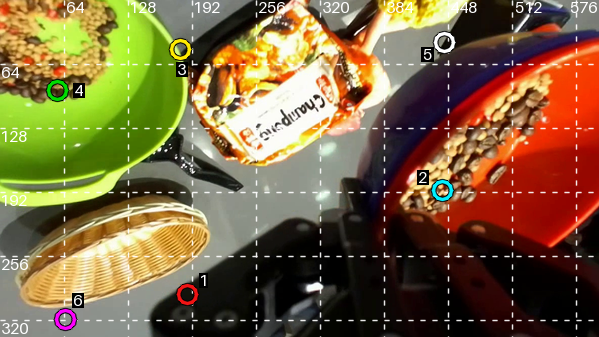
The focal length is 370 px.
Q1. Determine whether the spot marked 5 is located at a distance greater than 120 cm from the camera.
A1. No.

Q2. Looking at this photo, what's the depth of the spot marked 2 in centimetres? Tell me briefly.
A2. 21.0 cm.

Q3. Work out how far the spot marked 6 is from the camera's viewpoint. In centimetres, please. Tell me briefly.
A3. I'd estimate 65.9 cm.

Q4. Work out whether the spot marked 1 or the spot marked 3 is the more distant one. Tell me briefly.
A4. the spot marked 3

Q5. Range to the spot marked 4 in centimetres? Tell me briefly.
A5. Estimated at 31.2 cm.

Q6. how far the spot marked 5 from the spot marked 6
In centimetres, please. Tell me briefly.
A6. Best guess: 77.0 cm.

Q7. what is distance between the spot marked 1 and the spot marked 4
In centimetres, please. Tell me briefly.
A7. Straight line: 30.0 cm.

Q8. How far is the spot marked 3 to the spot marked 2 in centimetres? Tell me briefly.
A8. Close to 27.3 cm.

